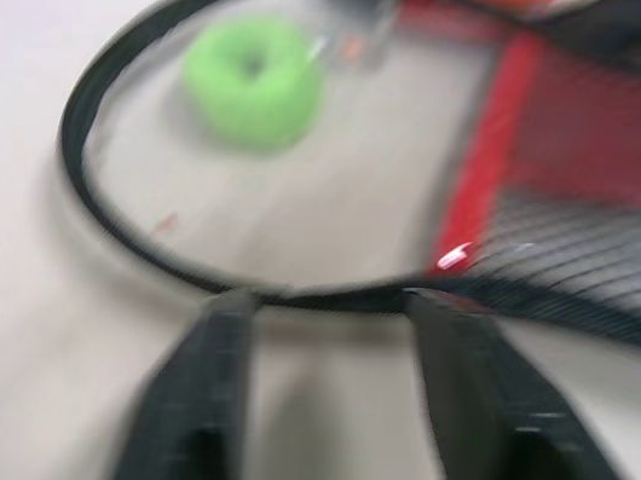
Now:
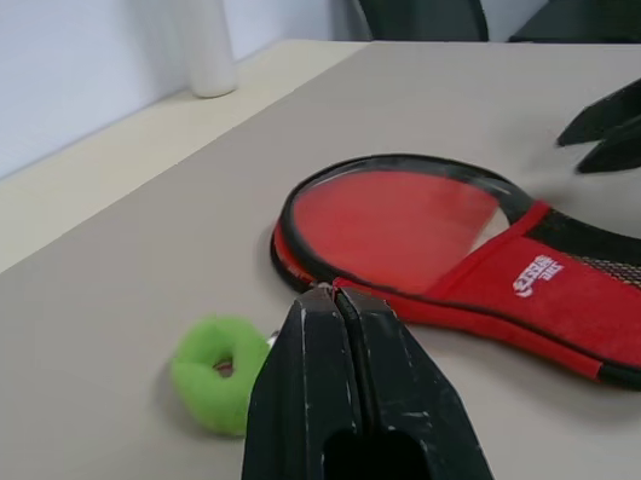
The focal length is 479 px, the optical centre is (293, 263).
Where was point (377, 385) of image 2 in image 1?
on the gripper
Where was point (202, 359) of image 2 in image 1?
[225, 64]
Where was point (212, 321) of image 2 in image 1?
[239, 22]
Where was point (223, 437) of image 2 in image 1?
[250, 158]
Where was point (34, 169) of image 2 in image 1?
out of view
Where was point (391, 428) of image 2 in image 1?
on the gripper
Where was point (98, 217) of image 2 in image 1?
out of view
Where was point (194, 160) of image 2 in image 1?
out of view
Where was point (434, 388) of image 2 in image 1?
on the gripper
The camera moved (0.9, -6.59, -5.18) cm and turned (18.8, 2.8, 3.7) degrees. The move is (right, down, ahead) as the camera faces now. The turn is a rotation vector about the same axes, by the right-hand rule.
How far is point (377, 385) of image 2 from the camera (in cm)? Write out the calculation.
Match in image 1: it moves with the camera, so can't triangulate
Estimated depth ≈ 6.3 cm
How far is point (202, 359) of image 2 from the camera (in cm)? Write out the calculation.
Match in image 1: (225, 64)
Lens distortion: small
Corrected for the turn = (225, 64) rotated by (-18.8, -2.8, -3.7) degrees = (200, 236)
Disparity in y = 236 - 359 = -123 px
Pixels from centre = 236 - 263 = -27 px
Depth = (focal length · move down - pixels from centre · move ahead) / disparity = (479 · (-6.59) - (-27) · (-5.18)) / (-123) = (-3156.61 - 139.86) / (-123) = -3296.47 / (-123) = 26.8 cm
